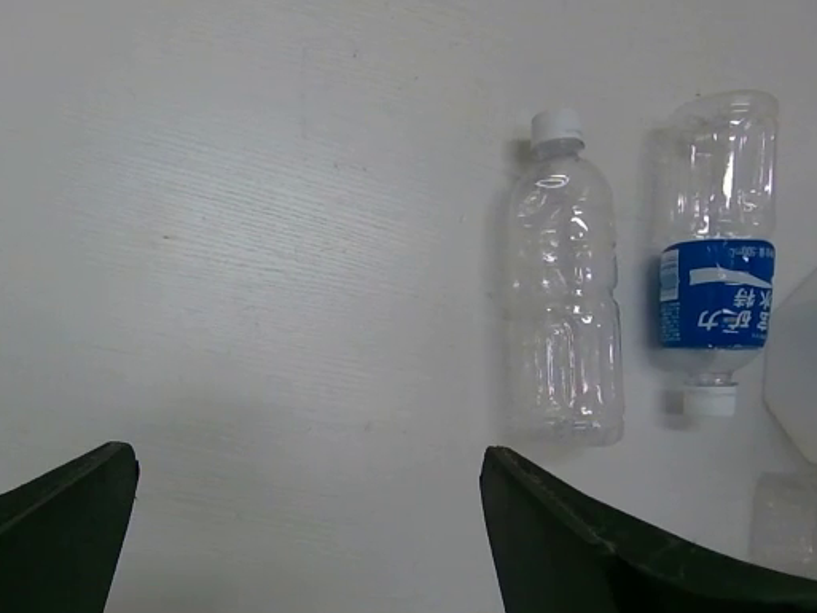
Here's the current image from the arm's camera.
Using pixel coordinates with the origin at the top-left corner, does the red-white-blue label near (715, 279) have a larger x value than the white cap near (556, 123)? yes
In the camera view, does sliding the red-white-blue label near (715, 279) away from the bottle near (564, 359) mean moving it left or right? right
